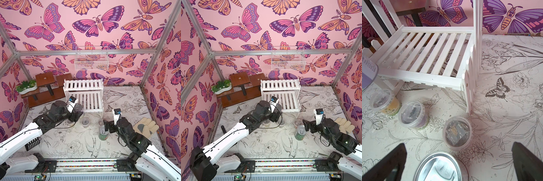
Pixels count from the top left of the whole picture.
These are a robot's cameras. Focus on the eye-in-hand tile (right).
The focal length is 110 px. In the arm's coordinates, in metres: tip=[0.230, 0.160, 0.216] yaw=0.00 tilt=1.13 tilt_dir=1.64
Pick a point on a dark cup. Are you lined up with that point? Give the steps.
Dark cup: at (413, 114)
Where the gripper would land, going straight down: (473, 168)
Gap right in the picture ≈ -0.149 m
Gap up in the picture ≈ 0.107 m
Picture right, in the arm's axes = (cos(yaw), sin(yaw)) = (cos(0.00), sin(0.00)) = (1.000, 0.000)
Picture up, in the arm's axes = (-sin(yaw), cos(yaw)) = (0.000, 1.000)
Move = gap right · picture right + gap up · picture up = -0.149 · (1.000, 0.000) + 0.107 · (0.000, 1.000) = (-0.149, 0.107) m
Goal = tip + move = (0.230, 0.160) + (-0.149, 0.107) = (0.081, 0.267) m
Distance to move = √((-0.149)² + 0.107²) = 0.183 m
Lined up (within 0.02 m)? 0.183 ≥ 0.02, so no
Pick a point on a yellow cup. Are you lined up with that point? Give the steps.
Yellow cup: at (384, 101)
Where the gripper would land, going straight down: (473, 168)
Gap right in the picture ≈ -0.254 m
Gap up in the picture ≈ 0.151 m
Picture right, in the arm's axes = (cos(yaw), sin(yaw)) = (cos(0.00), sin(0.00)) = (1.000, 0.000)
Picture up, in the arm's axes = (-sin(yaw), cos(yaw)) = (0.000, 1.000)
Move = gap right · picture right + gap up · picture up = -0.254 · (1.000, 0.000) + 0.151 · (0.000, 1.000) = (-0.254, 0.151) m
Goal = tip + move = (0.230, 0.160) + (-0.254, 0.151) = (-0.024, 0.311) m
Distance to move = √((-0.254)² + 0.151²) = 0.295 m
Lined up (within 0.02 m)? 0.295 ≥ 0.02, so no
